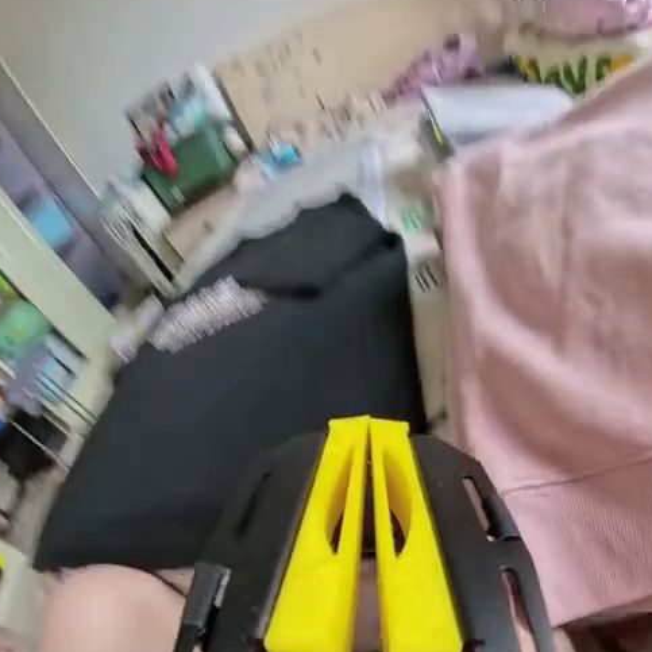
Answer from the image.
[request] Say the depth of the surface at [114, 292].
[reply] Approx. 281.8 centimeters.
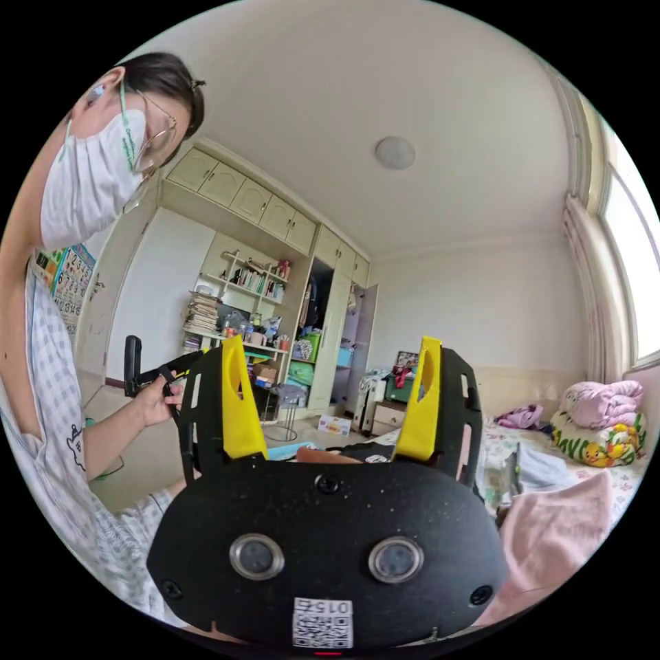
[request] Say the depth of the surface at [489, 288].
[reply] Approx. 201.0 centimeters.
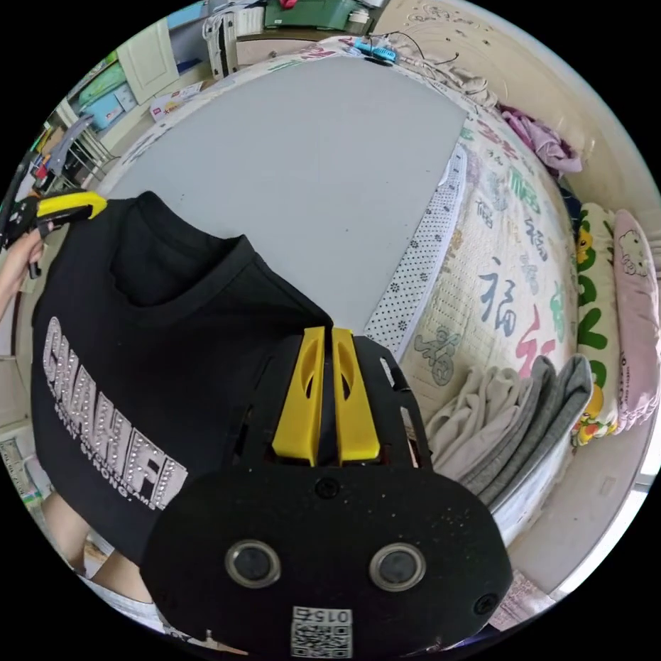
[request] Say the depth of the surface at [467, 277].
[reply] Approx. 24.6 centimeters.
